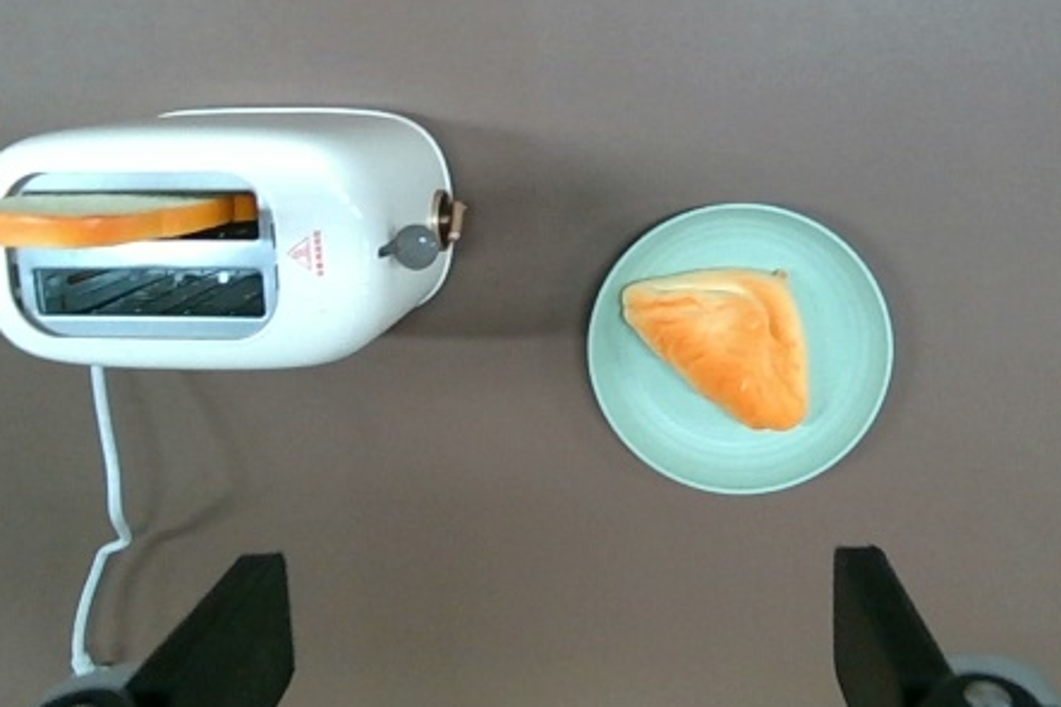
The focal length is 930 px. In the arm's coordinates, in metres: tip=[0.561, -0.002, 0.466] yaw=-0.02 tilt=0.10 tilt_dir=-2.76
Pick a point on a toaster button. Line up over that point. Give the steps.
Toaster button: pixel (415, 245)
Going straight down, the gripper lands at: (679, 187)
Offset right in the picture ≈ -0.135 m
Offset up in the picture ≈ -0.012 m
Picture right, in the arm's axes = (cos(yaw), sin(yaw)) = (cos(-0.02), sin(-0.02)) = (1.000, -0.020)
Picture up, in the arm's axes = (-sin(yaw), cos(yaw)) = (0.020, 1.000)
Move = offset right × picture right + offset up × picture up = -0.135 × (1.000, -0.020) + (-0.012) × (0.020, 1.000) = (-0.135, -0.009) m
Target = tip + move = (0.561, -0.002) + (-0.135, -0.009) = (0.426, -0.011) m
Length of the move = √((-0.135)² + (-0.009)²) = 0.135 m
Lined up to begin with (within 0.02 m)? 0.135 ≥ 0.02, so no
